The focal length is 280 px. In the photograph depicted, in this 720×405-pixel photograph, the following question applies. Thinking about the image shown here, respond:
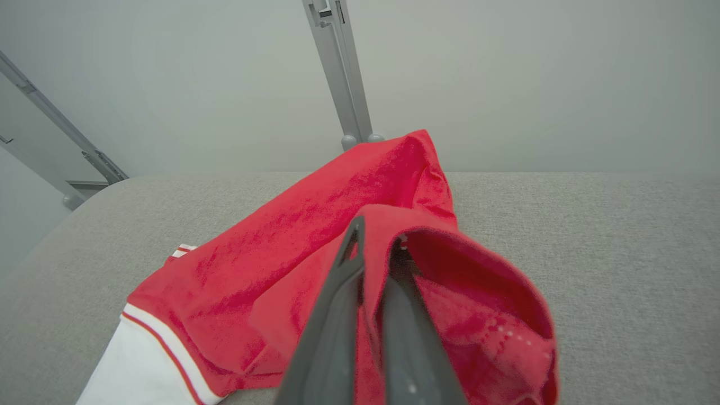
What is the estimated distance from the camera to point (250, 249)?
25.5cm

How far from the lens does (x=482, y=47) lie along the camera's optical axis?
1.478ft

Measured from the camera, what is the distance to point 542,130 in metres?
0.52

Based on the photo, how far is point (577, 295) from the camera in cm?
20.0

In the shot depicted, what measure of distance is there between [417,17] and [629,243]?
1.377ft

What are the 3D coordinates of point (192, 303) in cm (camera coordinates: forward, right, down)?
(24.0, -14.7, 9.0)

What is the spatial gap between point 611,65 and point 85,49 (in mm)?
1112

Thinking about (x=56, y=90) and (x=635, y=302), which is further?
(x=56, y=90)

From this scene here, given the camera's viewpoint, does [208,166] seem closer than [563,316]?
No

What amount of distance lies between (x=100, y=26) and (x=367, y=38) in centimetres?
62.1

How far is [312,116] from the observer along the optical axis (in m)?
0.64

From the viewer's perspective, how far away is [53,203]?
2.485ft

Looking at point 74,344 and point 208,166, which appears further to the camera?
point 208,166

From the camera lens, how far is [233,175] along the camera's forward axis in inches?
16.77

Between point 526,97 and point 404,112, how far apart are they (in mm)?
222

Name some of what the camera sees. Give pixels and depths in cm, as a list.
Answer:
- red cloth (314, 225): 25.3 cm

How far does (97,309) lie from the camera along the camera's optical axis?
282mm

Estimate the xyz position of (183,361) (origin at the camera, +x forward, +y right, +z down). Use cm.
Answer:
(21.5, -14.0, 12.8)
